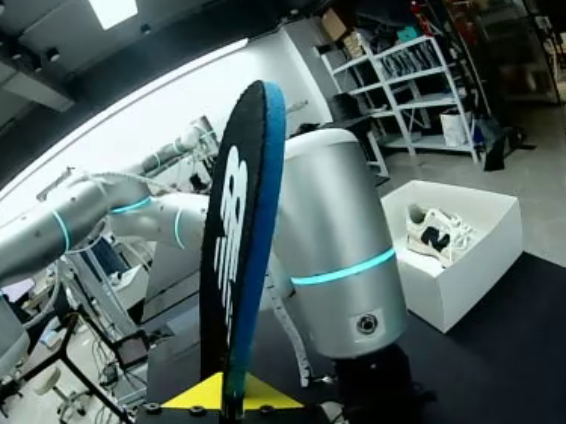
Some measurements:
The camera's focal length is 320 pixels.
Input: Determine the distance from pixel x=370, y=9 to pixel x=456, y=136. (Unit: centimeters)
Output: 167.0 centimeters
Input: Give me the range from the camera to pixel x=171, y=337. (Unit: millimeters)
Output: 961 millimeters
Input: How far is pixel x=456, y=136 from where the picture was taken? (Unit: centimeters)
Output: 314.0 centimeters
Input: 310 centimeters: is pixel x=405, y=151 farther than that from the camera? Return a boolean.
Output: True
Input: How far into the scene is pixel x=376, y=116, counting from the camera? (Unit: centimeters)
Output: 467.3 centimeters
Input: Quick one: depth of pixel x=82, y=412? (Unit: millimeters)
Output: 1830 millimeters
